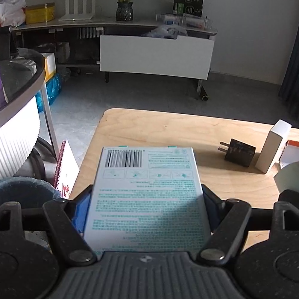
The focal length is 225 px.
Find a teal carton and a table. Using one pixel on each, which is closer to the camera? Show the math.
Teal carton: at (146, 197), depth ≈ 12.4 cm
Table: at (166, 128), depth ≈ 41.1 cm
Compare the depths: 12.4 < 41.1
Closer to the camera: teal carton
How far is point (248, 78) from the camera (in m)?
1.556
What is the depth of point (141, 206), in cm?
11.9
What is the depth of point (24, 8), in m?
1.129
